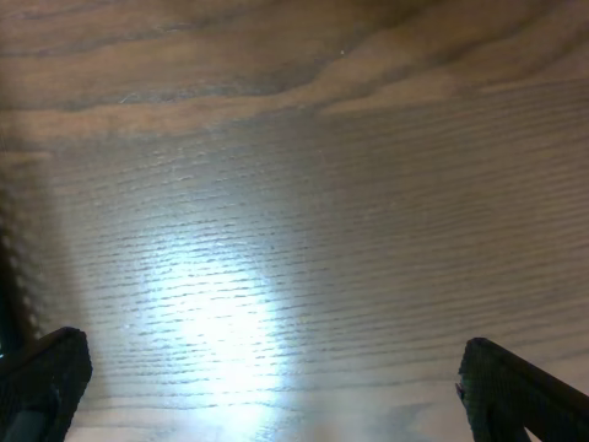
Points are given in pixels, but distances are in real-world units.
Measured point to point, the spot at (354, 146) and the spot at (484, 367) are 0.132 metres apart.
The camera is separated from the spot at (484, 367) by 0.089 metres.
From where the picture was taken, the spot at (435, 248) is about 0.219 metres away.
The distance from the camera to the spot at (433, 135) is 0.200 metres.
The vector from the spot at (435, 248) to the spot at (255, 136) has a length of 0.112 metres.
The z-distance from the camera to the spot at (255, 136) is 0.197 metres.
